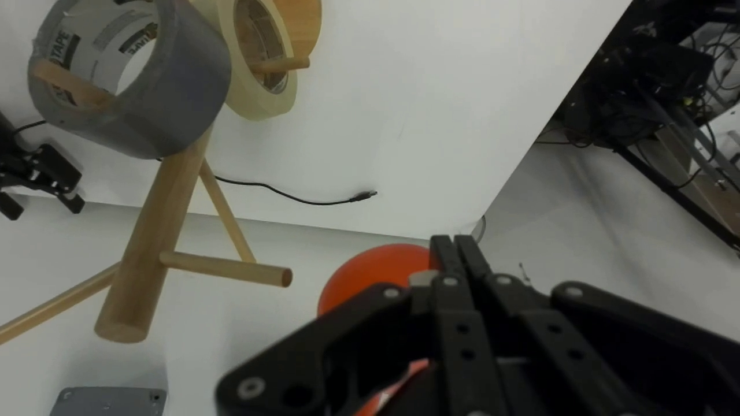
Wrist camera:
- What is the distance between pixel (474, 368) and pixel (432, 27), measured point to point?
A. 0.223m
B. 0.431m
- B.
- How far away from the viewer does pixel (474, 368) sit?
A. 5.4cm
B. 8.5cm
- B.
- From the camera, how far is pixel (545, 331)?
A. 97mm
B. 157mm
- A.
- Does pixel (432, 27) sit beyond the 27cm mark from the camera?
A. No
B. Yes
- B.
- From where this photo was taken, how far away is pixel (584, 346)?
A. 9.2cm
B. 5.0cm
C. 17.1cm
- A.
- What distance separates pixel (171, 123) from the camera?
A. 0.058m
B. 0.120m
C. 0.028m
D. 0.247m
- D.
